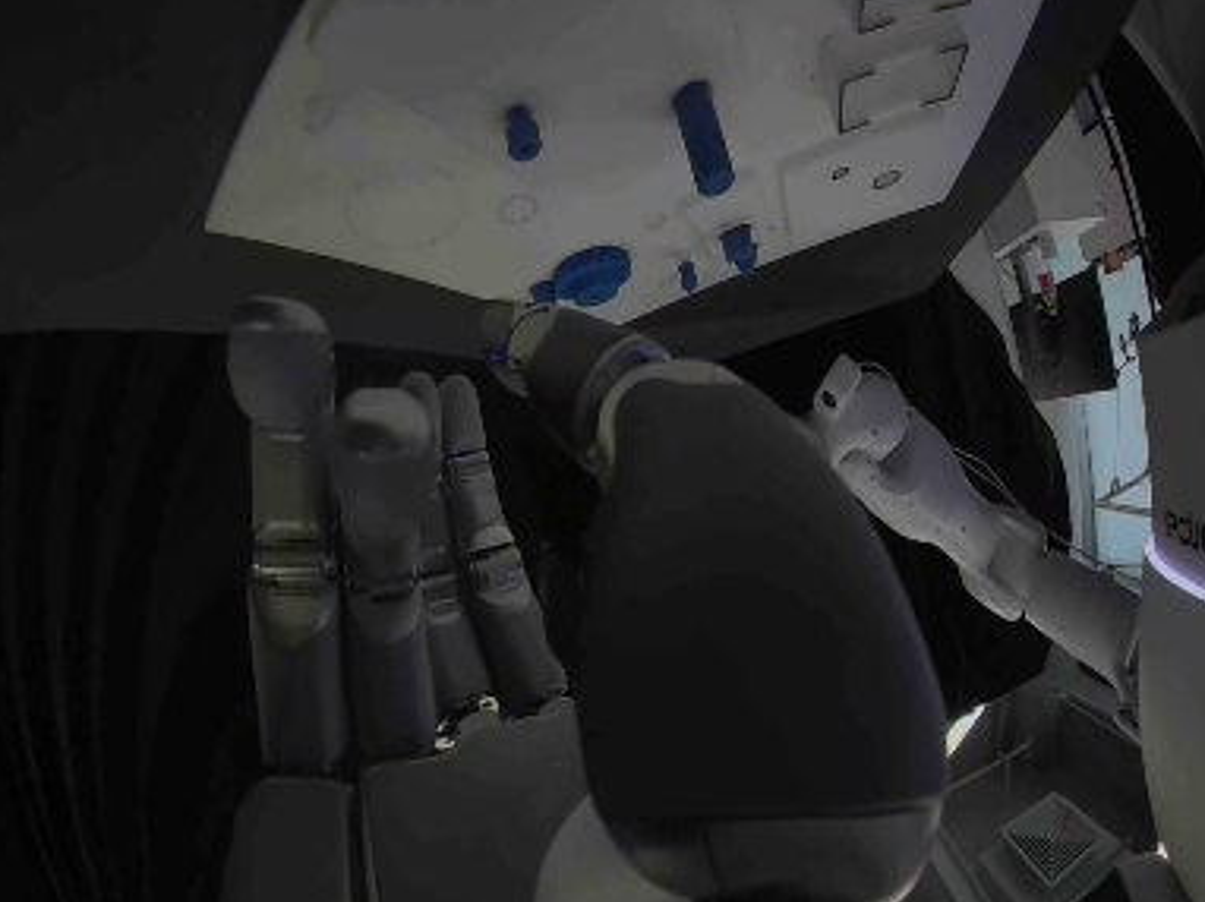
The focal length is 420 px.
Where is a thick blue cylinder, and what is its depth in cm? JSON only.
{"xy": [695, 108], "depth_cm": 14.3}
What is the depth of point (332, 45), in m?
0.09
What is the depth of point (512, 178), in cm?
19.3
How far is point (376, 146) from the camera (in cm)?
14.9
